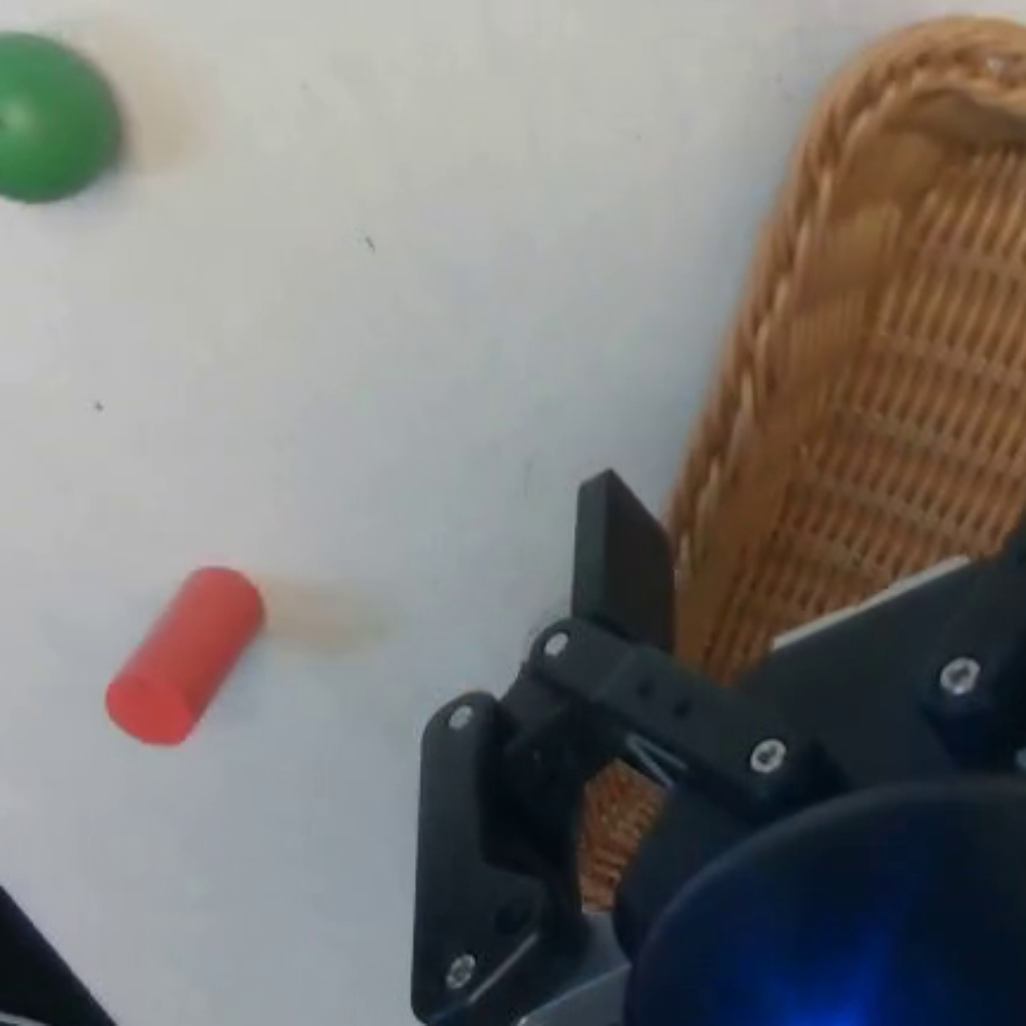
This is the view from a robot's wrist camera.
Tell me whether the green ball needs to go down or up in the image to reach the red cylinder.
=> down
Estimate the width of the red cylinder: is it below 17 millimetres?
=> no
